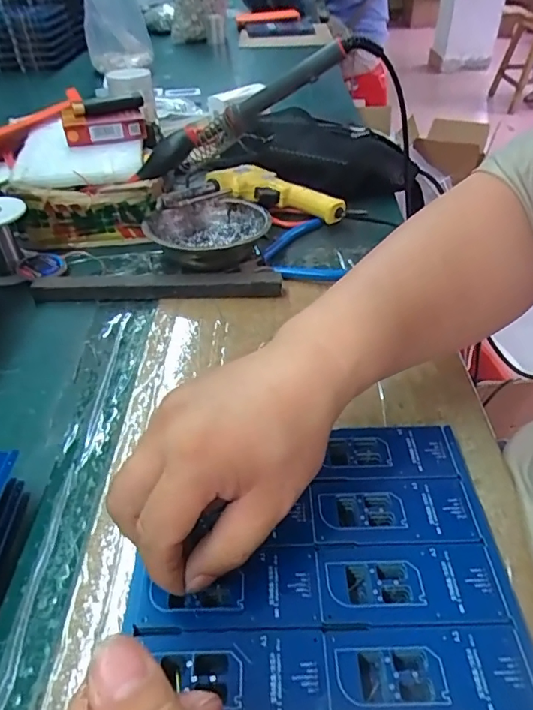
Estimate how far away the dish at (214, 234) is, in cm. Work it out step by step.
Edge pixels: (143, 233), (270, 216)
Actual span: about 13.5 cm
Apparent span = sqrt((270 - 143)^2 + (233 - 216)^2) = 128 px
Focal length: about 510 px
Distance from the camera = focal length * actual span / apparent span = 510 * 13.5 / 128 = 53.8 cm
